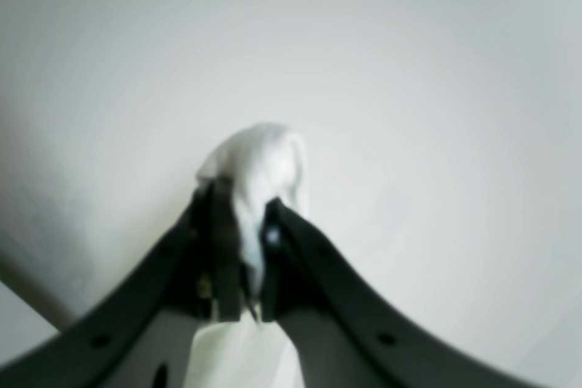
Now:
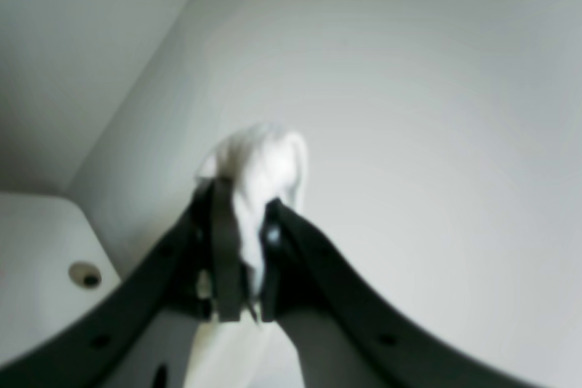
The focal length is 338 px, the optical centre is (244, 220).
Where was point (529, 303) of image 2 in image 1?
[352, 108]
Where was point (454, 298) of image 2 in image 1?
[280, 118]
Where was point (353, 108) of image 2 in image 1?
out of view
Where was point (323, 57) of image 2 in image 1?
out of view
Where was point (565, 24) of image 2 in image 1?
out of view
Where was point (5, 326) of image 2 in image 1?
out of view
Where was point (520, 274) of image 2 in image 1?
[341, 76]
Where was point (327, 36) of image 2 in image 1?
out of view
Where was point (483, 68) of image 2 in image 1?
out of view
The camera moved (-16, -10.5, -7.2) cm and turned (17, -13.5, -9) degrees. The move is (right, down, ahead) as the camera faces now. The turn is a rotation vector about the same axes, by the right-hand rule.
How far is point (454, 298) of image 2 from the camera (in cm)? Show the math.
In image 1: (280, 118)
Lens distortion: small
Without the rotation = (280, 118) rotated by (-17, 13.5, 9) degrees = (369, 232)
Shift in x = 369 - 454 = -85 px
Pixels from centre = 369 - 244 = 125 px
Depth = (focal length * move right - pixels from centre * move ahead) / shift = (338 * (-16) - 125 * (-7.2)) / (-85) = (-5408 - (-900)) / (-85) = -4508 / (-85) = 53.0 cm
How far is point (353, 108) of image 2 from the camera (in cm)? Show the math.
In image 1: out of view, so can't triangulate
Depth by eye ~ 57.5 cm
